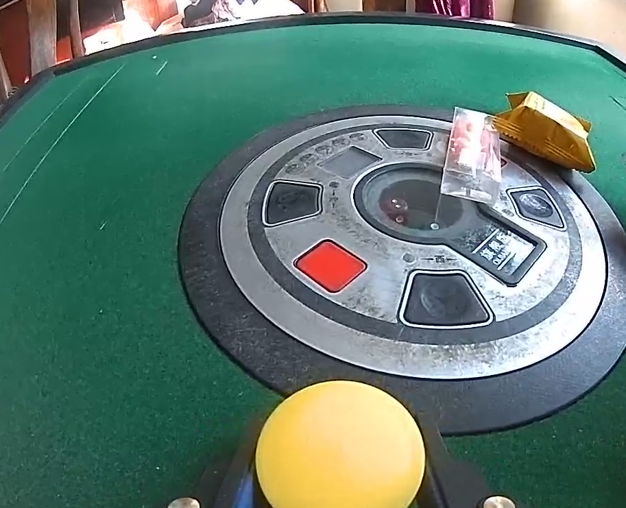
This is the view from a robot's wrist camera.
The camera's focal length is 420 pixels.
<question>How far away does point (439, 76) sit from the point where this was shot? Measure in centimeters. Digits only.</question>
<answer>34</answer>
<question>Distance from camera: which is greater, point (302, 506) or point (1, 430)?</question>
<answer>point (1, 430)</answer>
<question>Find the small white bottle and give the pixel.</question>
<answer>small white bottle not found</answer>
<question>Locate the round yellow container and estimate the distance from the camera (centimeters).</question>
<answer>(339, 462), 8 cm</answer>
